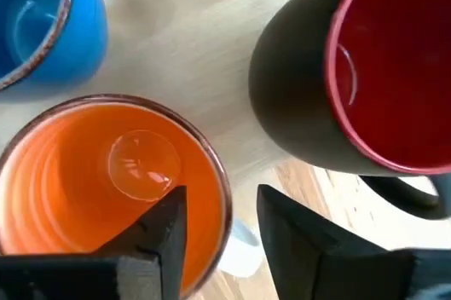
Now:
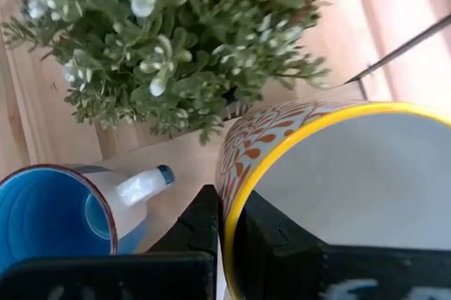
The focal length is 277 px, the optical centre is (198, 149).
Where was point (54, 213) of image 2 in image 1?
out of view
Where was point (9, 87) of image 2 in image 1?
out of view
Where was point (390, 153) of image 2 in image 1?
out of view
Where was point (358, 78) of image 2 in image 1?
out of view
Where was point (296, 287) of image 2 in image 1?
on the gripper
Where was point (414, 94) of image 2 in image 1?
out of view
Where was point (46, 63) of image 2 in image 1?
out of view
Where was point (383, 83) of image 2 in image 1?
out of view
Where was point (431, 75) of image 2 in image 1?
out of view
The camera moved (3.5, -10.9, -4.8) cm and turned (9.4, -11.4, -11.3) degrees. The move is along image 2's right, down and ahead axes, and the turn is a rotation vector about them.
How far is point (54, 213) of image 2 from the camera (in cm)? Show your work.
In image 1: out of view, so can't triangulate
Depth by eye ~ 21.6 cm
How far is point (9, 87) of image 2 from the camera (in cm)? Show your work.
In image 1: out of view, so can't triangulate
Depth by eye ~ 32.9 cm
